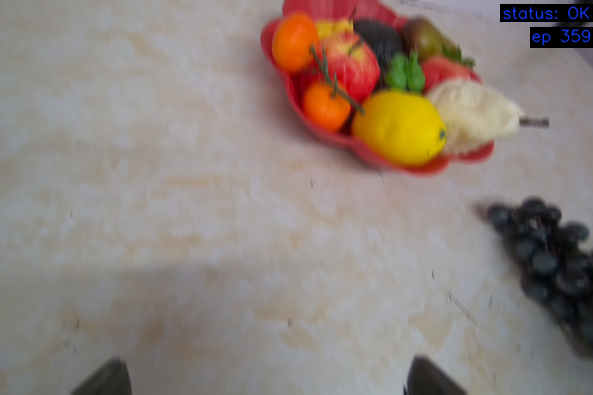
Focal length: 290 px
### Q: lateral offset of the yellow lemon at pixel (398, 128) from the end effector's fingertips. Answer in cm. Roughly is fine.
right: 11

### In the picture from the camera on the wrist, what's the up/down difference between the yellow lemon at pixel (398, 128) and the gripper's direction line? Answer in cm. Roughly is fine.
up: 4

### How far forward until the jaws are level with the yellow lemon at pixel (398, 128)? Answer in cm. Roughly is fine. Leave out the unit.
18

